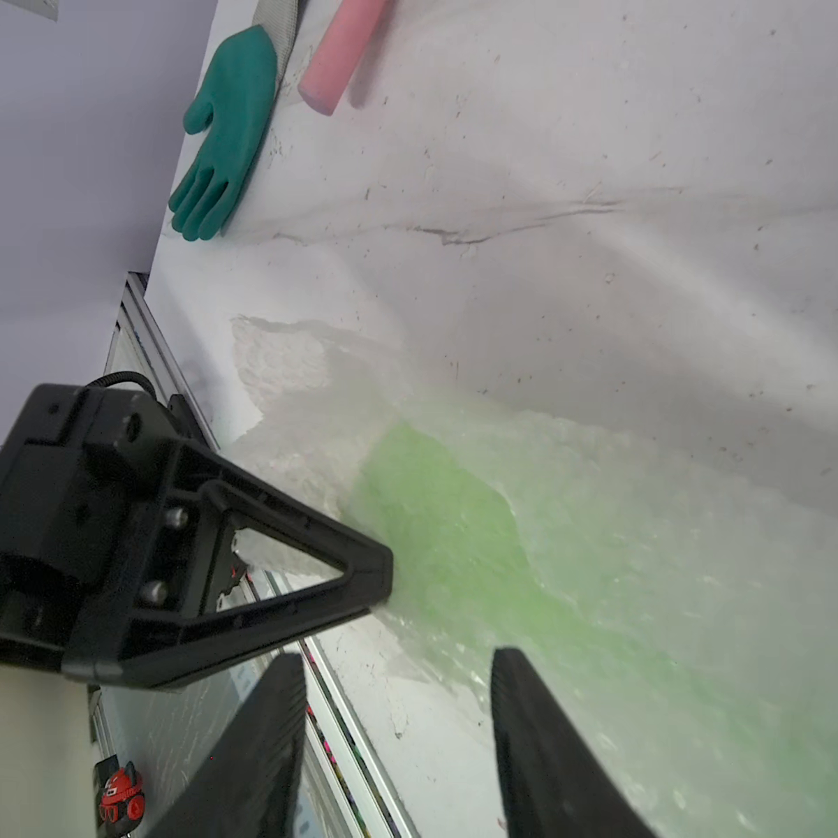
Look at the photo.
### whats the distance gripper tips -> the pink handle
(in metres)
0.311

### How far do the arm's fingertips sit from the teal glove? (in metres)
0.437

